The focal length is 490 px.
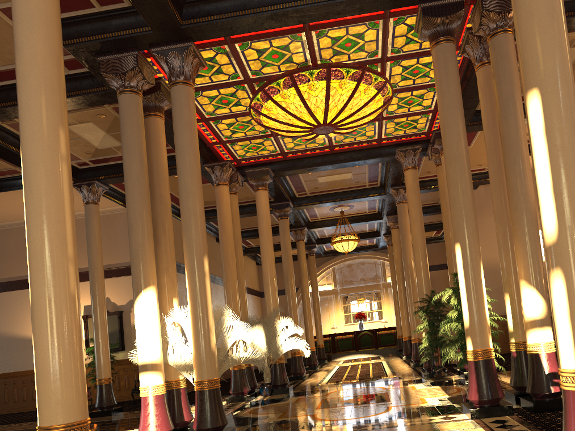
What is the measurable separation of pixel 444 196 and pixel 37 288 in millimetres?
10533

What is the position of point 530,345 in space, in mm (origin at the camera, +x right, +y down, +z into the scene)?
(3367, 1750, 6369)

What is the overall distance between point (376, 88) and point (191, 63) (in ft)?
12.0

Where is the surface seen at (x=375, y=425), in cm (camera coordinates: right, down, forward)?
(128, 295, 655)

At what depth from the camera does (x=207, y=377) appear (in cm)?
692

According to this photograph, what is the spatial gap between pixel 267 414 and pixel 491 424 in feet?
14.7

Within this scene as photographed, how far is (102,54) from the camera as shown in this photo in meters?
8.12

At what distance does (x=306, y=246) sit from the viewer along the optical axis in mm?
24511

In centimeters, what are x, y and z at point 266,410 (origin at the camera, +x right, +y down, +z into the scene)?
(-39, 385, 940)

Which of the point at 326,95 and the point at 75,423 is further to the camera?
the point at 326,95

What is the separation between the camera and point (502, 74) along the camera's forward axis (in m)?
7.24

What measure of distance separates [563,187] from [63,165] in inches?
150

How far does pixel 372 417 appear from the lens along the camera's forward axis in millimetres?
7197

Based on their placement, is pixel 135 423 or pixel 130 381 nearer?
pixel 135 423

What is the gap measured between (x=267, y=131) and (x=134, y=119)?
4.41 meters

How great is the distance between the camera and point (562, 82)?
3.59 metres

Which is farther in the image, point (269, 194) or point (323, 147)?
point (269, 194)

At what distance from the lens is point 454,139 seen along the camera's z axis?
7116mm

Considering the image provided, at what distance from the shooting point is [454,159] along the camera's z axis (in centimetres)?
705

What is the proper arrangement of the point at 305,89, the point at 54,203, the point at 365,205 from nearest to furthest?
1. the point at 54,203
2. the point at 305,89
3. the point at 365,205

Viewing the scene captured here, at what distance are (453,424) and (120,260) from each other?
13.1 meters

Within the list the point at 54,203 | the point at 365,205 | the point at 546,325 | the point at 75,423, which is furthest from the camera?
the point at 365,205

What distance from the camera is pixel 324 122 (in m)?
10.3
